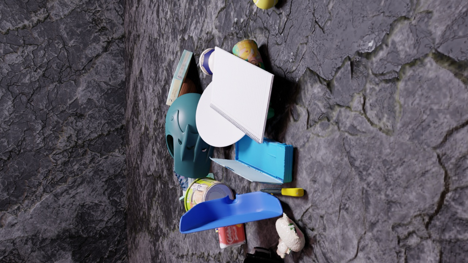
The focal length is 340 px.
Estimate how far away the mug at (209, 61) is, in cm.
104.6
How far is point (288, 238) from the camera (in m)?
0.737
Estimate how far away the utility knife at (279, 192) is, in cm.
81.3
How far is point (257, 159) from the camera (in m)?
0.810
